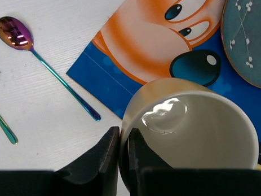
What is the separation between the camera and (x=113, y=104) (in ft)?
1.202

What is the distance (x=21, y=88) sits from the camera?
0.351m

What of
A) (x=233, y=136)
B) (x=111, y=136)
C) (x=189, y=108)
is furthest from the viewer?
(x=189, y=108)

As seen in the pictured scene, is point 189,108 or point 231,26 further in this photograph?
point 231,26

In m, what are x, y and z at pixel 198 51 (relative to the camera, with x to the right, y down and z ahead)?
(0.114, -0.077, 0.367)

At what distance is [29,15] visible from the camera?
13.30 inches

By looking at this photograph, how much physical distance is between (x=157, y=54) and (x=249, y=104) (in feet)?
0.629

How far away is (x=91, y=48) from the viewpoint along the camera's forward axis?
1.152 feet

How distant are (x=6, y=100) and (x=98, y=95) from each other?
14.6cm

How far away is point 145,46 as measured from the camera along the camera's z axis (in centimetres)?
36.1

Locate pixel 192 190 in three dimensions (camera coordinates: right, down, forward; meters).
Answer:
(0.009, 0.014, 0.031)

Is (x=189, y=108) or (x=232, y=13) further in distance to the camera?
(x=232, y=13)

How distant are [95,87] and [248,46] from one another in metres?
0.268

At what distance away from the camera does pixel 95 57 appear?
354 mm

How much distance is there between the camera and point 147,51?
1.189 feet

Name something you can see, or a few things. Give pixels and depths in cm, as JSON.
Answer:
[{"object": "placemat", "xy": [141, 74], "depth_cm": 36.7}, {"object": "iridescent spoon", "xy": [14, 31], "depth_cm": 31.7}]

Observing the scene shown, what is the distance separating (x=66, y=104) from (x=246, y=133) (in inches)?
11.54

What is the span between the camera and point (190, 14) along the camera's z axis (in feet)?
1.187
